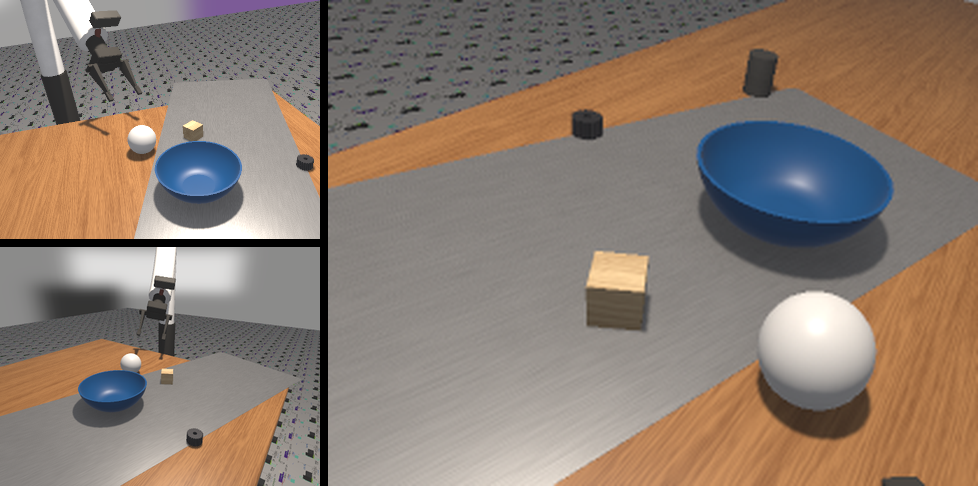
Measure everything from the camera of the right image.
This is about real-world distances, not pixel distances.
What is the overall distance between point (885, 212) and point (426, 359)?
335 mm

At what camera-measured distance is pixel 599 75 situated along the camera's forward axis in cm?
58.3

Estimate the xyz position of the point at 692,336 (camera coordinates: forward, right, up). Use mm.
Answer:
(297, 23, -52)

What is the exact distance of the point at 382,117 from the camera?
6.176ft

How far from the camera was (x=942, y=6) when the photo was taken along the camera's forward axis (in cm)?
105.1

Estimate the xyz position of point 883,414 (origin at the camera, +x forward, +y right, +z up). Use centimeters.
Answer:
(26.2, 11.8, -8.8)

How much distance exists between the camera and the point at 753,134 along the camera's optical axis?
41.7cm

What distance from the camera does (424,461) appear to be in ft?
0.77

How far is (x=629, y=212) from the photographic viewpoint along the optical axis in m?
0.39

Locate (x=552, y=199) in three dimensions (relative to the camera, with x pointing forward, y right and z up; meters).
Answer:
(0.393, -0.069, 0.031)

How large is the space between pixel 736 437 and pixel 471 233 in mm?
211

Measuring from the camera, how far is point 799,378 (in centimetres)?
23.3

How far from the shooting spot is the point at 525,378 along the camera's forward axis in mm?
269

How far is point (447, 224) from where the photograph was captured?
0.36 meters
